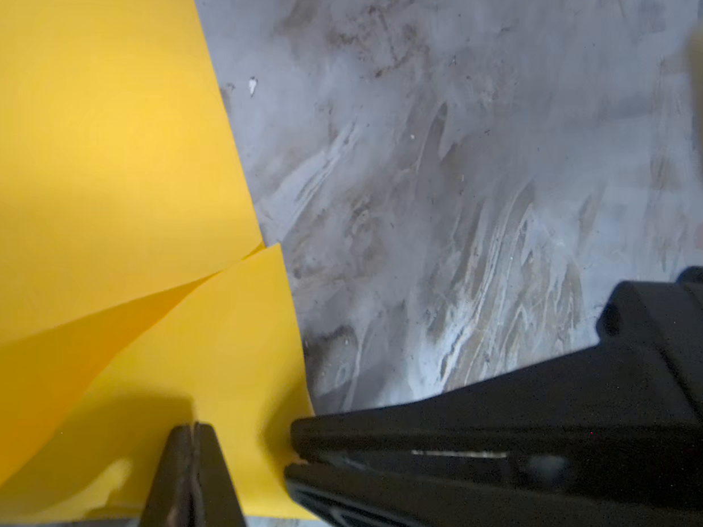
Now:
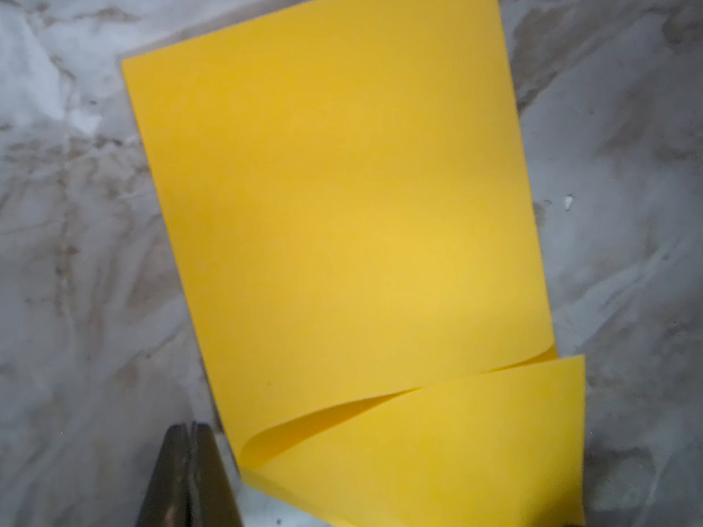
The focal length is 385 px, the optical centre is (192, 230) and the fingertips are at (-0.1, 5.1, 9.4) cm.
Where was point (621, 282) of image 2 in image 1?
[312, 170]
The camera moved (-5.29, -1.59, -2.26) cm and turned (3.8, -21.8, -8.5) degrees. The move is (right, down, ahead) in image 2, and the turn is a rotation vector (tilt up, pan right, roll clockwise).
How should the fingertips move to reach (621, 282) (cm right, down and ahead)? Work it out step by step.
In image 1: (312, 170)
Lens distortion: small
With the camera's turn undone = (312, 170) rotated by (-3.8, 21.8, 8.5) degrees = (511, 220)
Disparity in x = 511 - 621 = -110 px
Pixels from centre = 511 - 192 = 319 px
Depth = (focal length × move right - pixels from centre × move ahead) / disparity = (385 × (-5.29) - 319 × (-2.26)) / (-110) = (-2036.65 - (-720.94)) / (-110) = -1315.71 / (-110) = 12.0 cm
Right of the camera = (x - centre x) × depth / focal length = (621 - 192) × 12.0 / 385 = 13.4 cm
Down from the camera = (y - centre y) × depth / focal length = (282 - 230) × 12.0 / 385 = 1.6 cm
From the fingertips = (right, down, depth) - fingertips = (13.4, 1.6, 12.0) - (-0.1, 5.1, 9.4) = (13.5, -3.5, 2.6) cm
Between the fingers? no
